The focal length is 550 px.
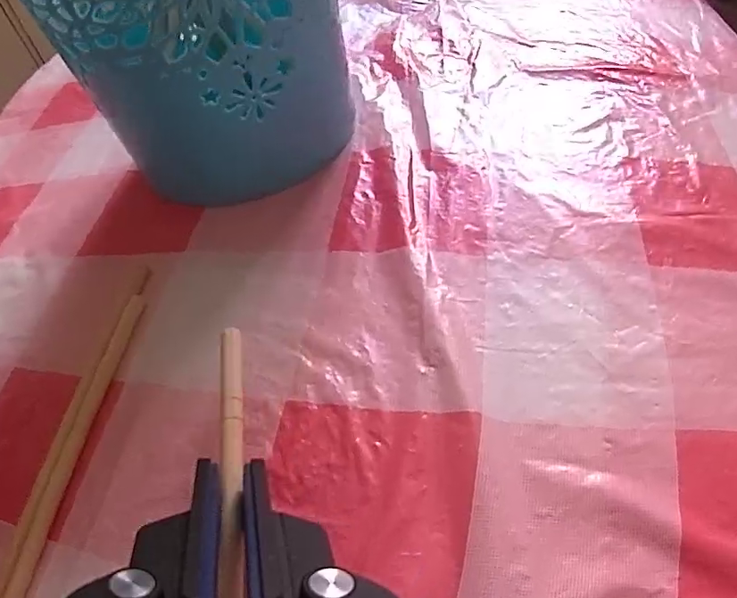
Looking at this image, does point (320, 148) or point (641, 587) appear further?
point (320, 148)

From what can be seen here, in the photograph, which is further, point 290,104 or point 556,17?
point 556,17

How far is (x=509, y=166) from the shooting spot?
0.200 m

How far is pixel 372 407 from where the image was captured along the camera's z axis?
0.477 ft

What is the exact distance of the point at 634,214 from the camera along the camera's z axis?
6.96 inches

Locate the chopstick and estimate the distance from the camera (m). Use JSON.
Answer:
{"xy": [229, 406], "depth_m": 0.137}

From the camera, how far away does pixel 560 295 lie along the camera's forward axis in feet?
0.526

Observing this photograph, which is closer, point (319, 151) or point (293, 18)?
point (293, 18)

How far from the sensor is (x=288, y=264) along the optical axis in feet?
0.605

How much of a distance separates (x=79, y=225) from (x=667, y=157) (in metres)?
0.253

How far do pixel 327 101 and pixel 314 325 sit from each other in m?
0.090

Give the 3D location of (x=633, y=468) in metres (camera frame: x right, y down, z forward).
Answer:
(0.069, 0.040, 0.123)

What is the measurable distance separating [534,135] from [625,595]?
0.169m

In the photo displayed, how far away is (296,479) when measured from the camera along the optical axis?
0.134 metres

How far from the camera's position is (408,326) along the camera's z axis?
160mm

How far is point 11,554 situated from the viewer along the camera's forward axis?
0.121m

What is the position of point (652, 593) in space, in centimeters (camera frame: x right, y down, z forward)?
(7.0, 6.4, 10.1)
